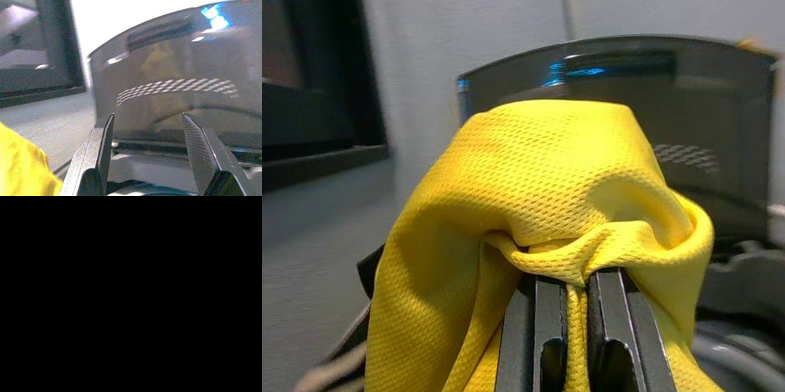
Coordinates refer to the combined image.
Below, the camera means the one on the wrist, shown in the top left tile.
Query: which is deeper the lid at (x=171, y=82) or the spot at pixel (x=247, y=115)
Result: The lid at (x=171, y=82)
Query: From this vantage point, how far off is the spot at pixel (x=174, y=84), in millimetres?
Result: Approx. 354 mm
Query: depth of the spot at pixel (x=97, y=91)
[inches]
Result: Approx. 18.4 in
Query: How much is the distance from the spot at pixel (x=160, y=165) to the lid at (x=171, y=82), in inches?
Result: Approx. 7.4 in
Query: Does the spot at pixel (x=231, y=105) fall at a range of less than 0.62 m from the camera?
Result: Yes
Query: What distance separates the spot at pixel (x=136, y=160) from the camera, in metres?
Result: Approx. 0.400 m
